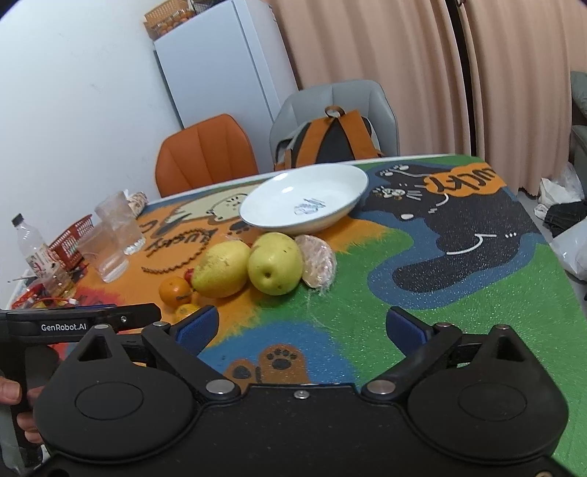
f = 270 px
| the spot at (354,369) depth (m) | 0.206 |
| sensor-to-spot at (170,307) distance (m) | 0.315 |
| nearer the camera, the spot at (410,84) or the spot at (405,245) | spot at (405,245) |
| front-most of the spot at (353,270), the spot at (269,65) | spot at (353,270) |
| range to the spot at (165,189) (m) | 1.147 |
